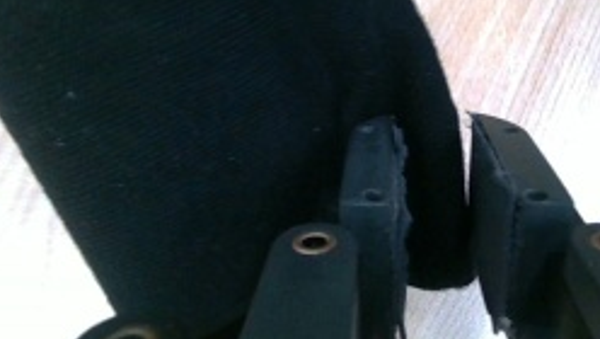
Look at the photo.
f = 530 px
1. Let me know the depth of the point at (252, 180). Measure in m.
0.097 m
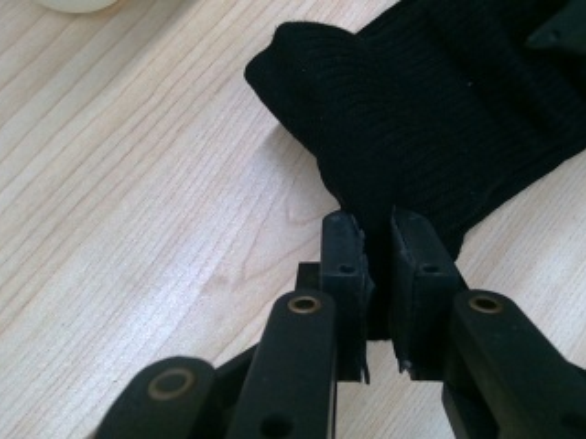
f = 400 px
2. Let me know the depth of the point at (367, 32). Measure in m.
0.163 m
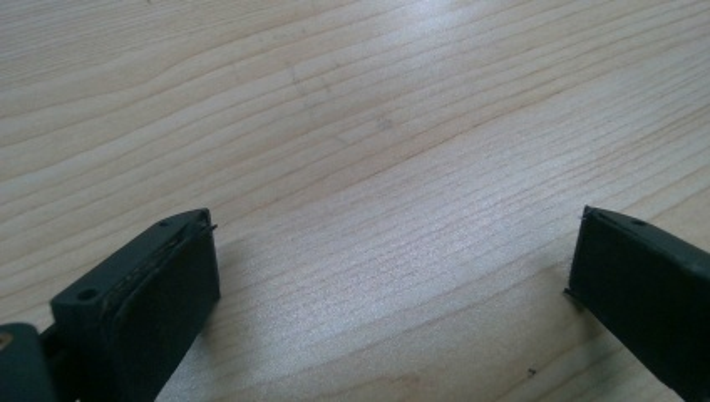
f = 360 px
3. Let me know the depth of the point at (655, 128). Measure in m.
0.119 m
